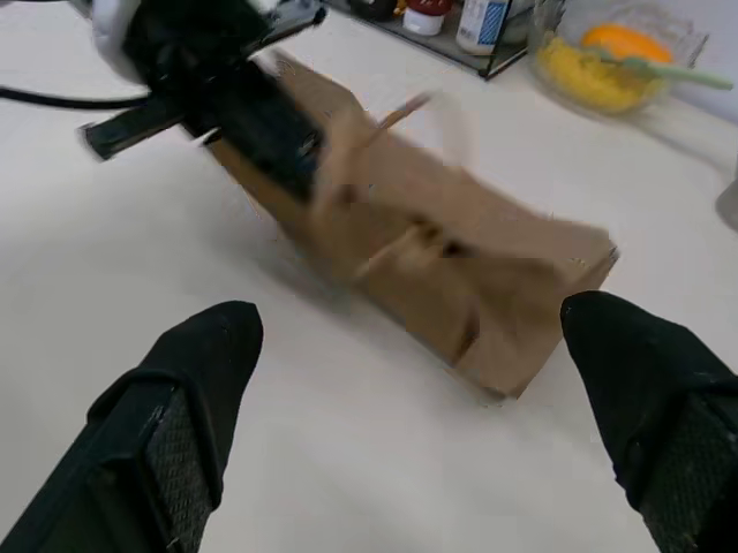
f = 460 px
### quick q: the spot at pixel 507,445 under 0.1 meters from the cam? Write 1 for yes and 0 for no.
0

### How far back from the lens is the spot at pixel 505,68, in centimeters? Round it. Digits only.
56

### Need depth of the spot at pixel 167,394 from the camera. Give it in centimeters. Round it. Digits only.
6

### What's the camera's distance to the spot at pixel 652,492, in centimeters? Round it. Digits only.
7

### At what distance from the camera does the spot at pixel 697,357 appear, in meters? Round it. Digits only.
0.07

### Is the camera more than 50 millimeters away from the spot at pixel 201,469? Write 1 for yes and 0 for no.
1

